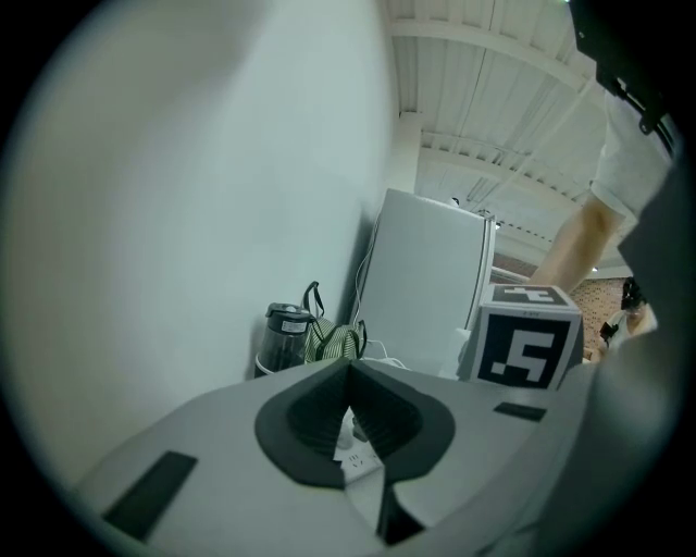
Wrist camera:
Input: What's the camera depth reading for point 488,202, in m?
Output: 2.519 meters.
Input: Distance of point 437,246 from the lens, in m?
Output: 0.704 meters.
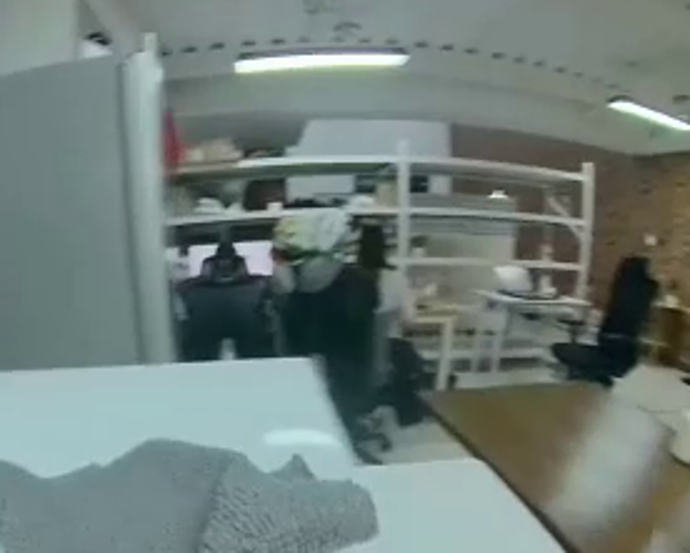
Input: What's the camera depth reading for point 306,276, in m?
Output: 1.544 meters.
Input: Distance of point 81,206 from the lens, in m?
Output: 0.600 meters.
